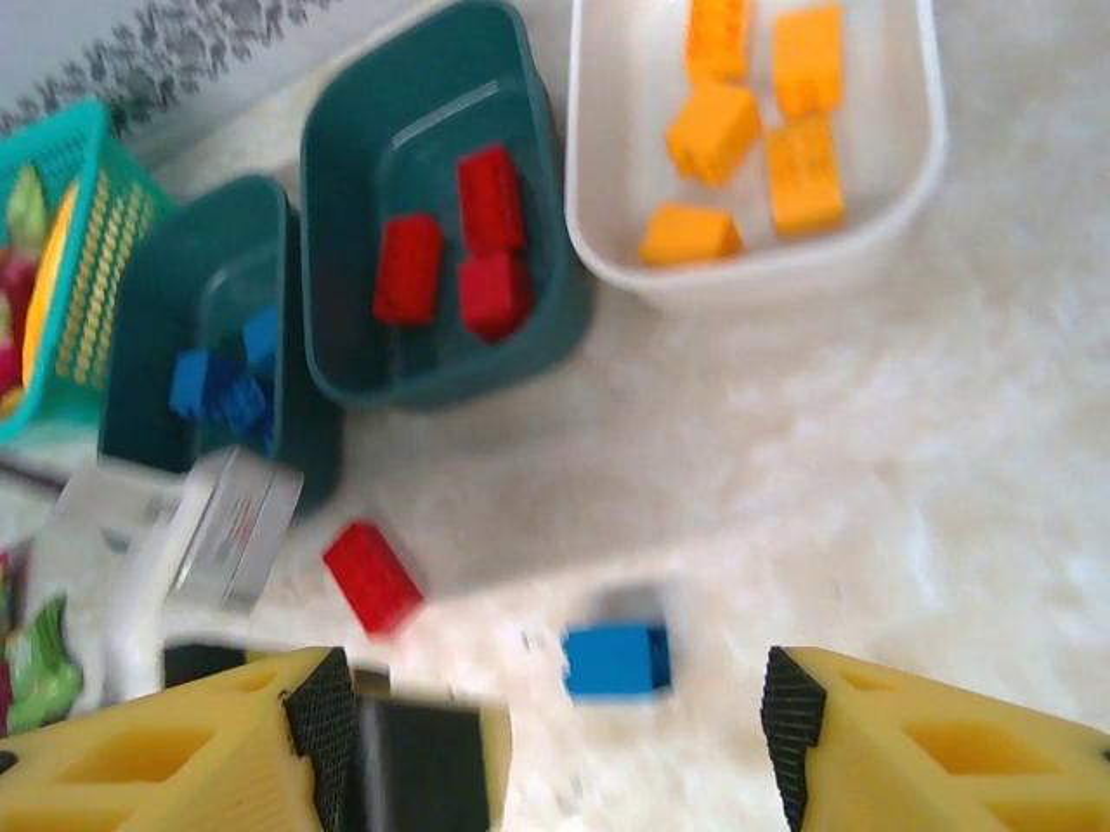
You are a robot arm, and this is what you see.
[request] Would taping a card over the left half of the image leave the orange lego @ (810, 33) mostly uncovered? Format: JSON
[reply] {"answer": "yes"}
[request] Moving the orange lego @ (810, 33) away from the photo's centre by pushing: which side is the pusher on, left or right? Format: JSON
[reply] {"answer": "left"}
